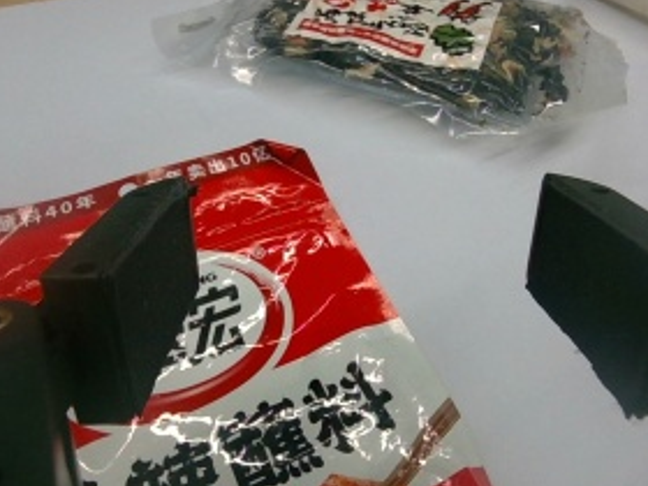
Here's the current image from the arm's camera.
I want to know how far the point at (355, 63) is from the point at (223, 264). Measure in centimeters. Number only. 15.2
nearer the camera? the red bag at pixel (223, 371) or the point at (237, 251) red bag at pixel (223, 371)
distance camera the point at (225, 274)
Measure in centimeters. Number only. 19.7
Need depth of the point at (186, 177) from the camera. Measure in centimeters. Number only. 21.6
